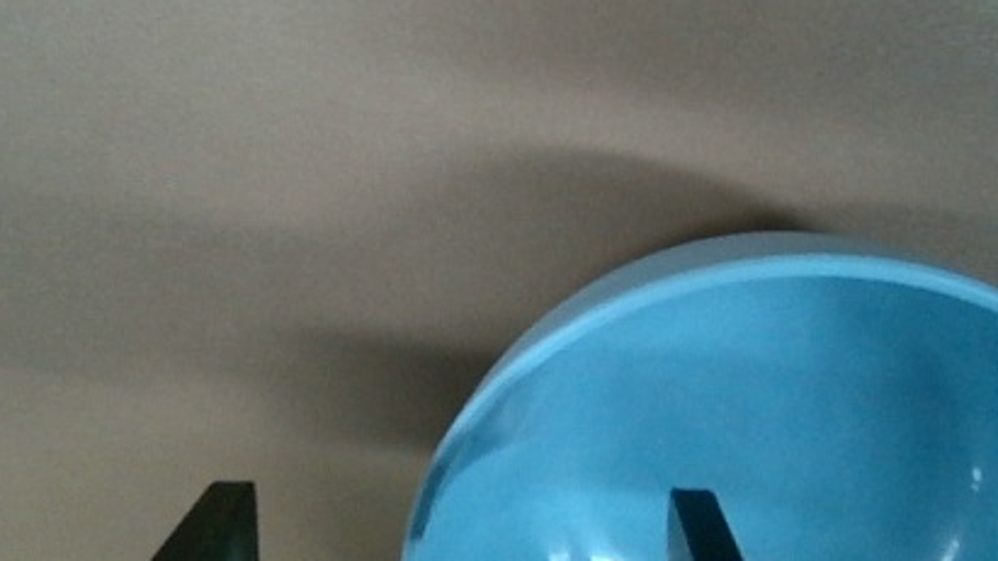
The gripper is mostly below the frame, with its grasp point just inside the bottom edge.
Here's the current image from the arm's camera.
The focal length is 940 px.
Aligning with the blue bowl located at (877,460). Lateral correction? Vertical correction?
right: 88 millimetres, up: 2 millimetres
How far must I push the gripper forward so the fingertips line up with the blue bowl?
41 millimetres
